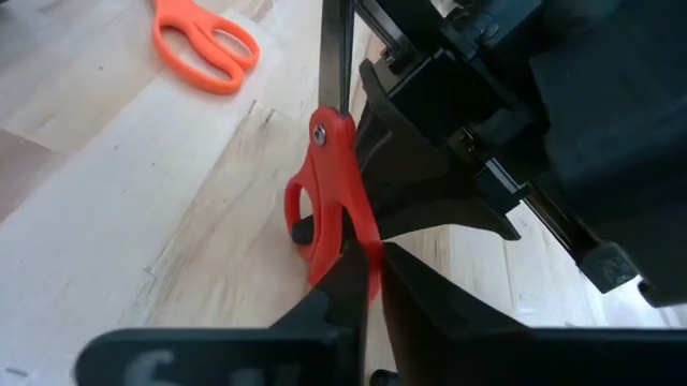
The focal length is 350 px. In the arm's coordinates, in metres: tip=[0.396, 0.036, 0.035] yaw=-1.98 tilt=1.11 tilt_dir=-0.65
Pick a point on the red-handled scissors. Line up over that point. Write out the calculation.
Red-handled scissors: pixel (330, 204)
Spot straight below the gripper: (321, 308)
Gap right in the picture ≈ -0.017 m (as if seen from straight overhead; perspective puts the point's pixel right of the landing spot)
Gap up in the picture ≈ 0.016 m
Picture right, in the arm's axes = (cos(yaw), sin(yaw)) = (cos(-1.98), sin(-1.98)) = (-0.398, -0.917)
Picture up, in the arm's axes = (-sin(yaw), cos(yaw)) = (0.917, -0.398)
Move = gap right · picture right + gap up · picture up = -0.017 · (-0.398, -0.917) + 0.016 · (0.917, -0.398) = (0.021, 0.009) m
New position = tip + move = (0.396, 0.036) + (0.021, 0.009) = (0.417, 0.045) m
Length of the move = √(0.021² + 0.009²) = 0.023 m
Lined up already (within 0.02 m)? 0.023 ≥ 0.02, so no
